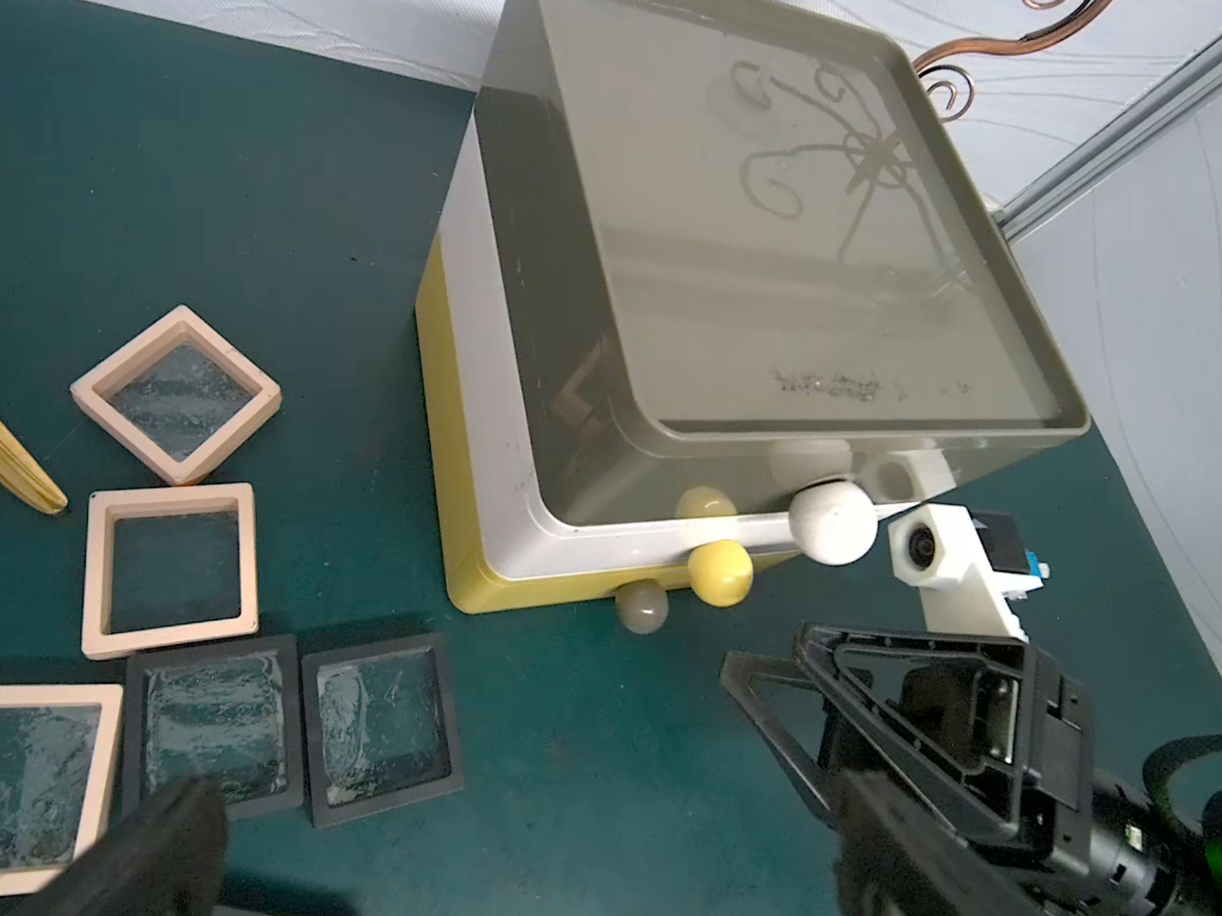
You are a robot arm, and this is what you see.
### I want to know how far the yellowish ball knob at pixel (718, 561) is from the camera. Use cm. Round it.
27

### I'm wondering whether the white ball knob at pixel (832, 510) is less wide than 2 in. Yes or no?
Yes.

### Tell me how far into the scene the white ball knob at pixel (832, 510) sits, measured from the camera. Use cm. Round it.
21

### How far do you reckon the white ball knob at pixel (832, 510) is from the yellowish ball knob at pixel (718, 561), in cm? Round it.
7

